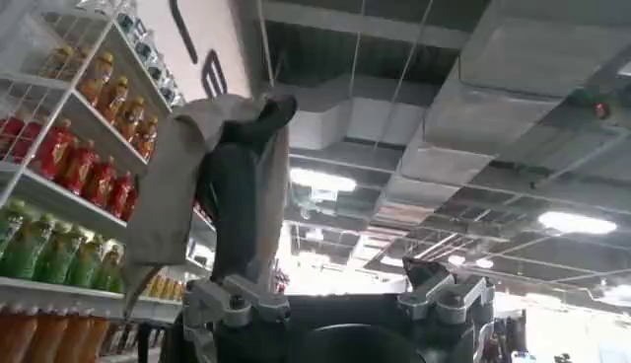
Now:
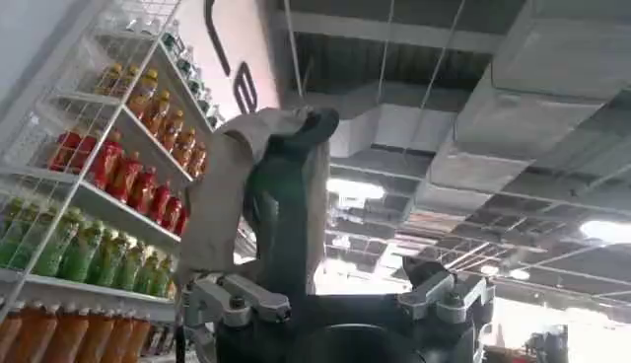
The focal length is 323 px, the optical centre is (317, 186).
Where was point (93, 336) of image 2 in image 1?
[44, 337]
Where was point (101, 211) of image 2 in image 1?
[50, 203]
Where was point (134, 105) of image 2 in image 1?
[86, 89]
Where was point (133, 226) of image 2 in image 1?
[88, 219]
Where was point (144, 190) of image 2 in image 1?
[100, 182]
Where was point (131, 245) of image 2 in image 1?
[87, 239]
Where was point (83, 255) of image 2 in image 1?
[29, 251]
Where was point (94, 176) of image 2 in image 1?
[40, 165]
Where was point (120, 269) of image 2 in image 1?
[75, 265]
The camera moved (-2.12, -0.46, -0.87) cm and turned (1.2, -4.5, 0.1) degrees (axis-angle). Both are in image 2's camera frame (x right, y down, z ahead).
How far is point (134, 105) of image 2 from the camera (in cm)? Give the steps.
In image 1: (86, 89)
Lens distortion: small
With the camera's turn undone = (86, 89) rotated by (-1.2, 4.5, -0.1) degrees = (123, 101)
Disparity in x = 123 - 134 = -11 px
Pixels from centre = 123 - 317 = -194 px
Depth = (focal length * move right - pixels from centre * move ahead) / disparity = (323 * (-2.12) - (-194) * (-0.87)) / (-11) = (-684.76 - 168.78) / (-11) = -853.54 / (-11) = 77.6 cm
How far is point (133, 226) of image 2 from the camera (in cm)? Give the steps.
In image 1: (88, 219)
Lens distortion: small
With the camera's turn undone = (88, 219) rotated by (-1.2, 4.5, -0.1) degrees = (124, 224)
Disparity in x = 124 - 133 = -9 px, too small to triangulate
Estimated depth ≈ 86.9 cm
